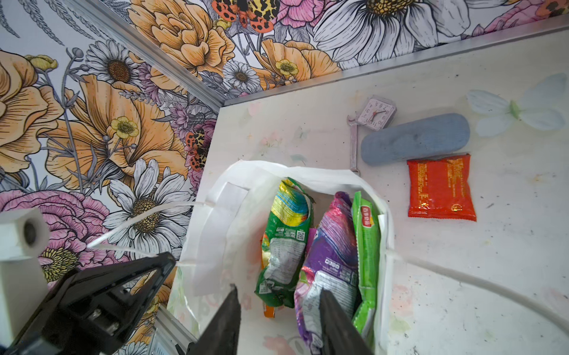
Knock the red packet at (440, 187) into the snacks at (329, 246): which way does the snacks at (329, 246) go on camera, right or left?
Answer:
left
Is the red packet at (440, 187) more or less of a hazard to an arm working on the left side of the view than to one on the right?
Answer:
less
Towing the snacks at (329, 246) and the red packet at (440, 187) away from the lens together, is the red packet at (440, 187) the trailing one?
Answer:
no
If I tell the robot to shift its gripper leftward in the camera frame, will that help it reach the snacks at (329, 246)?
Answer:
no
